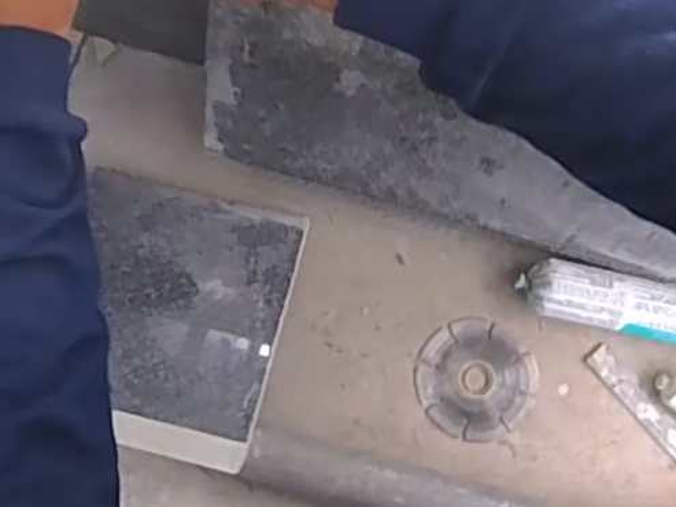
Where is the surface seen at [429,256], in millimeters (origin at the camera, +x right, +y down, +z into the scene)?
(84, 3, 726)

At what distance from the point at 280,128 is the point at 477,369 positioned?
0.277m

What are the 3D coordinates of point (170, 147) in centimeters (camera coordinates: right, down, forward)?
(-15.8, -10.0, 73.4)

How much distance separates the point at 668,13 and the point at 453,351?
0.470 metres

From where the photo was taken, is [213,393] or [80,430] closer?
[80,430]

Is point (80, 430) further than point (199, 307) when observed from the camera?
No

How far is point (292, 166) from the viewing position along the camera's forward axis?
0.677m

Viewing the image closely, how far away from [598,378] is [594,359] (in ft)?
0.056

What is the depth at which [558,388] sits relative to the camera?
2.307ft

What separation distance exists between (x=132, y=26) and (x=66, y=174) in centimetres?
40.1

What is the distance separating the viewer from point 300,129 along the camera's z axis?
64.1 centimetres

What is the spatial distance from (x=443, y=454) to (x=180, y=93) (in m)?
0.414

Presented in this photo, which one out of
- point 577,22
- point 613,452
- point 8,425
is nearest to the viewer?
point 577,22

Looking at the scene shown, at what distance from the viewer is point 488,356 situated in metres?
0.713

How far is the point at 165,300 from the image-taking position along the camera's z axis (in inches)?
26.01

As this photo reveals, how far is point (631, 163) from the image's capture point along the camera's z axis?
0.894ft

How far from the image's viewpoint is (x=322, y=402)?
689 millimetres

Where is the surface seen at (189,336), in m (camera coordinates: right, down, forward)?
(-0.123, 0.069, 0.648)

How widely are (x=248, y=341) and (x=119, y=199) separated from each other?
0.184 m

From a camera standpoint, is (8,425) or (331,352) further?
(331,352)

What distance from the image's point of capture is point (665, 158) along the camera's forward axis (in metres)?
0.262

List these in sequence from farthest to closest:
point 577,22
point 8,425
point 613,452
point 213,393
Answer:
point 613,452 > point 213,393 > point 8,425 > point 577,22

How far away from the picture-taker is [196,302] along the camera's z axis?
2.174 feet
